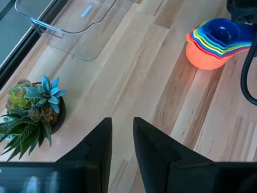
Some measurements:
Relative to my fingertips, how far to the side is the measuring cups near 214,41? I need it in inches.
Roughly 6.6 in to the right.
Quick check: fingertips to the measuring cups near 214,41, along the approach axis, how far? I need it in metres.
It's 0.214 m.
